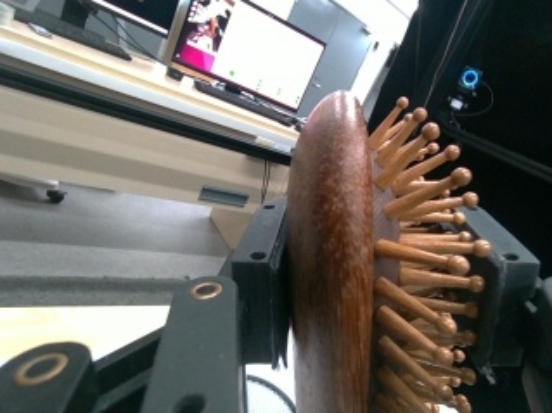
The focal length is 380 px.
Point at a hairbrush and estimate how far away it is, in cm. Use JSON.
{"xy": [333, 258], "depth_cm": 7.3}
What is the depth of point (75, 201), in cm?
174.7
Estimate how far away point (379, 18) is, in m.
5.050
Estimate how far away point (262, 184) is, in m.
1.623
